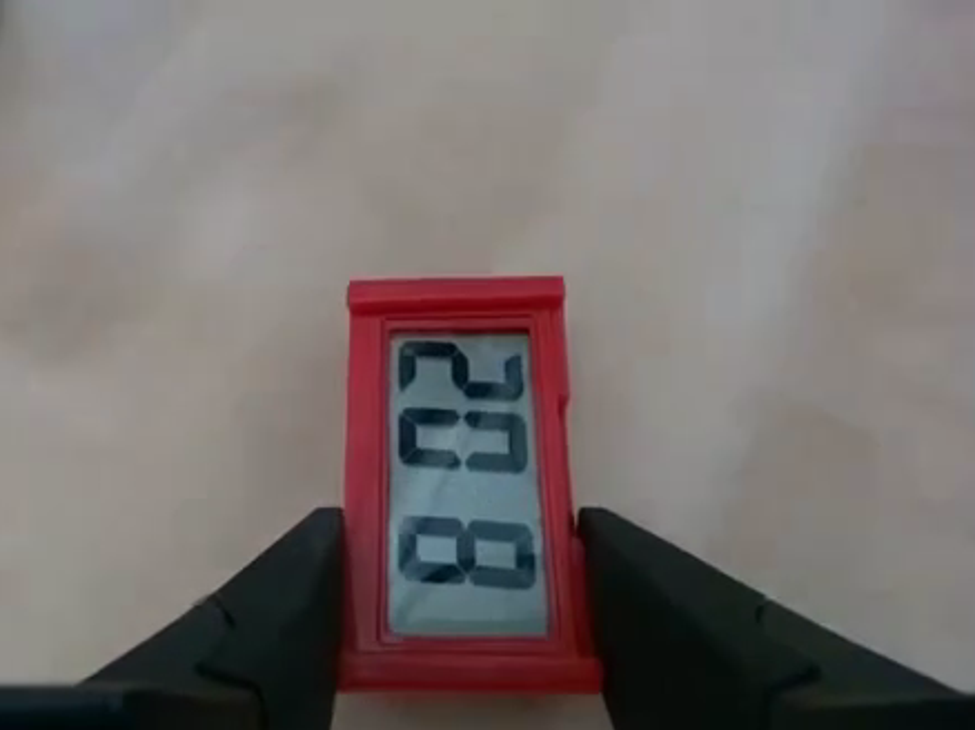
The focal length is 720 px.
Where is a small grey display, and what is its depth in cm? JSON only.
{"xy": [466, 579], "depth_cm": 9.0}
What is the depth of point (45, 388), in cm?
12.0
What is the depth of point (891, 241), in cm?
11.8
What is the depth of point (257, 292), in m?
0.124
